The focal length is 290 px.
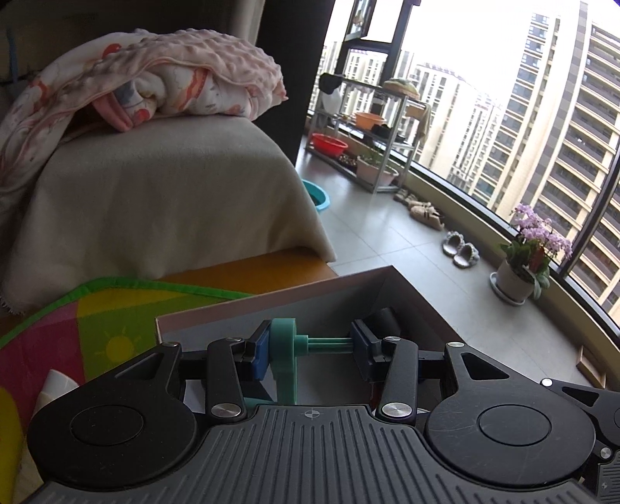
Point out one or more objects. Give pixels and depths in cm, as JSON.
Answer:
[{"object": "shelf rack", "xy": [367, 128], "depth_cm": 199.6}, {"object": "sofa", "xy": [154, 193], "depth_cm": 22.1}, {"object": "open cardboard box", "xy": [271, 299], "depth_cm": 18.9}, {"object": "pink blanket", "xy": [154, 73], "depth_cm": 19.6}, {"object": "flower pot", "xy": [519, 271], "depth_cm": 124.6}, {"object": "colourful play mat", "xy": [96, 330], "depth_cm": 19.0}]

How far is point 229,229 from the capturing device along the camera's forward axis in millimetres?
285

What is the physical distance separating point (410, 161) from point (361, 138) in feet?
1.84

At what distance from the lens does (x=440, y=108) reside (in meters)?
1.89

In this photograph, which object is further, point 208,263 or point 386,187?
point 386,187

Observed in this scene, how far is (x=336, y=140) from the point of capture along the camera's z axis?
2506mm

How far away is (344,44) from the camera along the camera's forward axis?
7.806 feet

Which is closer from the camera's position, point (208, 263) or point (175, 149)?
point (175, 149)

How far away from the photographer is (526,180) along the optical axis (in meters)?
1.54

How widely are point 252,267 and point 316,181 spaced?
1.76 meters

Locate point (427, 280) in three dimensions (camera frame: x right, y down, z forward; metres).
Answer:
(0.573, 0.122, 1.341)

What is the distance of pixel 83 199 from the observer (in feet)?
0.59

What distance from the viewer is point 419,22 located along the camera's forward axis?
5.649ft

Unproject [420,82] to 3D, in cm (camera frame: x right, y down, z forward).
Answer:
(89.3, -141.3, 193.1)

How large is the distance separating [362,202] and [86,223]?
1797 mm

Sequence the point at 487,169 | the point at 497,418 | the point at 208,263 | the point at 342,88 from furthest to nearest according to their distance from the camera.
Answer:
the point at 342,88 → the point at 487,169 → the point at 208,263 → the point at 497,418

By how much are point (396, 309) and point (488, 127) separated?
2112 millimetres

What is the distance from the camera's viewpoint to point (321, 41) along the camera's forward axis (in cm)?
70.5
